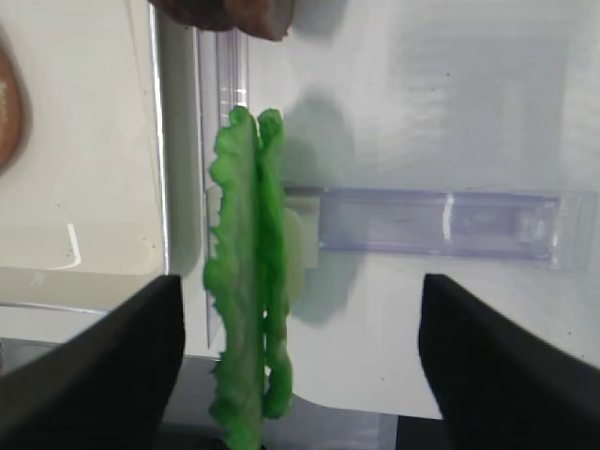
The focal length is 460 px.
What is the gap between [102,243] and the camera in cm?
25.0

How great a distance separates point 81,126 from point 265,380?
165mm

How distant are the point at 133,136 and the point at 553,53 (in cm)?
20.1

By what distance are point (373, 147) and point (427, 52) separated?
0.160 feet

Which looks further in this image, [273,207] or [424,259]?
[424,259]

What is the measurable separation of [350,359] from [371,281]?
0.159ft

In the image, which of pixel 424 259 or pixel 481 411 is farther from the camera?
pixel 424 259

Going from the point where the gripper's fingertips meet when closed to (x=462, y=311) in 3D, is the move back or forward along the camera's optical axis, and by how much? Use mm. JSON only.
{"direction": "back", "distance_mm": 26}

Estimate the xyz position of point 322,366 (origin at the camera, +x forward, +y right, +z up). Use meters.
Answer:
(0.258, 0.011, -0.087)

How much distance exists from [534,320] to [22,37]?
0.960ft

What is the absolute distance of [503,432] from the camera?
7.7cm

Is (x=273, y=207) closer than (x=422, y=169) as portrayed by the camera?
Yes

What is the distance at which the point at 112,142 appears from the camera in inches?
9.25

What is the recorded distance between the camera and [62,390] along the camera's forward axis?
0.067 meters

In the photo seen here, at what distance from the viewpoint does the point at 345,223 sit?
0.768 feet

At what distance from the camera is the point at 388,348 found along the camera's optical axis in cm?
25.0

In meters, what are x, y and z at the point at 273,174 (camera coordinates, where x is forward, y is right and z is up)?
(0.149, -0.010, 0.012)

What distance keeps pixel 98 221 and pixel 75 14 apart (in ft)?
0.339

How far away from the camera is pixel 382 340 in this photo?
0.249m

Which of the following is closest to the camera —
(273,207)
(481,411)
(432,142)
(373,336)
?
(481,411)

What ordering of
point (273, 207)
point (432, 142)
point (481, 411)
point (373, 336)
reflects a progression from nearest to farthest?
1. point (481, 411)
2. point (273, 207)
3. point (432, 142)
4. point (373, 336)

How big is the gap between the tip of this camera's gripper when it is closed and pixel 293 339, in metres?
0.141

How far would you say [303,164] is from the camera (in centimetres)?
22.9

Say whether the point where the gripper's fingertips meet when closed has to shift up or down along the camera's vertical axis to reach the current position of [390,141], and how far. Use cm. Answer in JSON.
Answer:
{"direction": "up", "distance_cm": 5.9}

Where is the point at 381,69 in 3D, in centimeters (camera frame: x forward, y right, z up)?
(21.4, 3.7, 6.6)

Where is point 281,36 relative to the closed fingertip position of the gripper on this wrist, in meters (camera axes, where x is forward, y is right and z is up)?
(0.046, -0.007, 0.089)

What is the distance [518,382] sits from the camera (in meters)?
0.072
